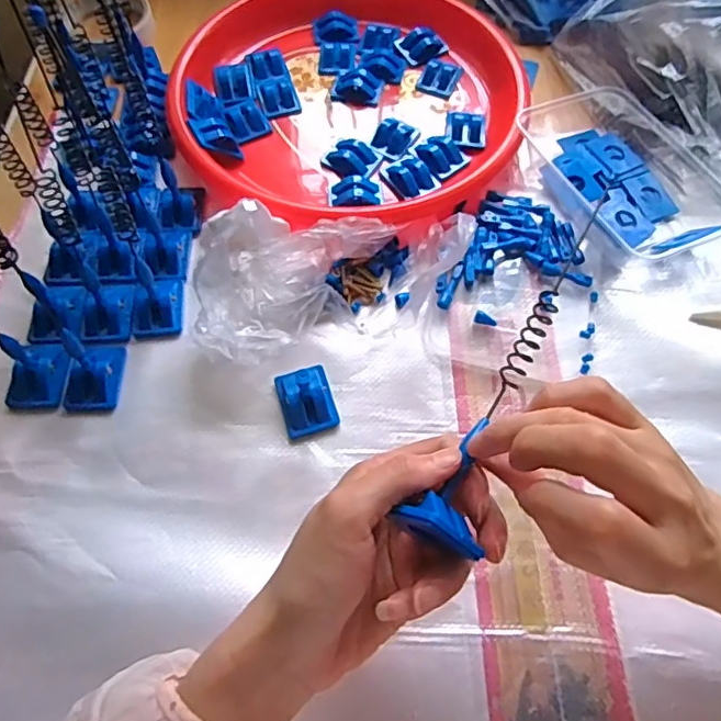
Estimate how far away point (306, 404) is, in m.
0.397
